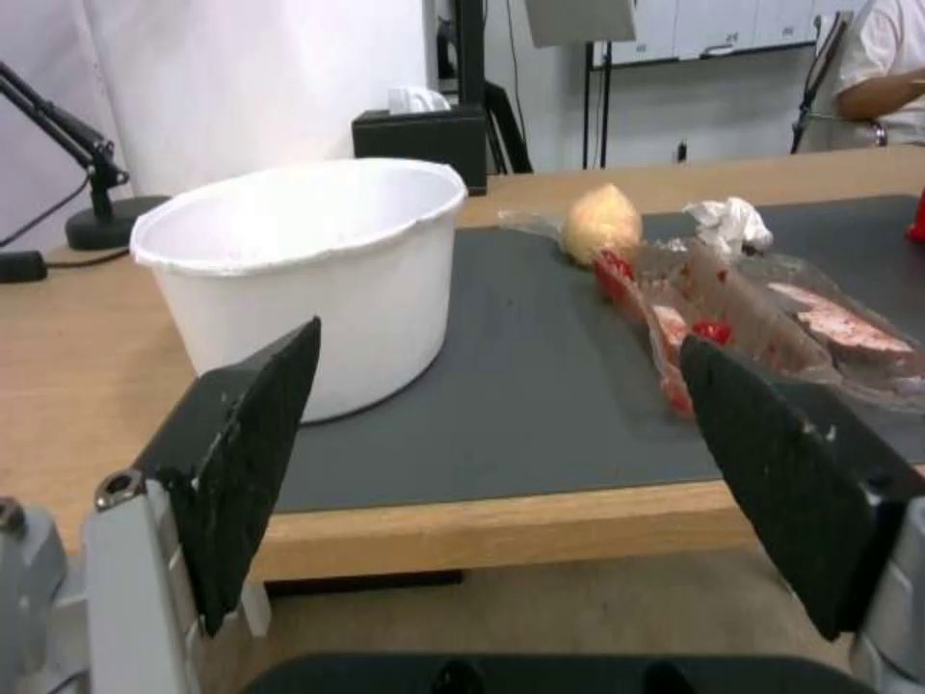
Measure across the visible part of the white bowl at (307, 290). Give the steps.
Physical size: about 17.5 cm
Endpoints: (176, 324), (451, 255)
Size in the image = sqrt((451 - 176)^2 + (324 - 255)^2) = 284 px
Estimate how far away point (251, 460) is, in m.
0.092
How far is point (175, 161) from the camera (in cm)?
81.4
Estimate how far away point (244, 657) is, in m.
1.083
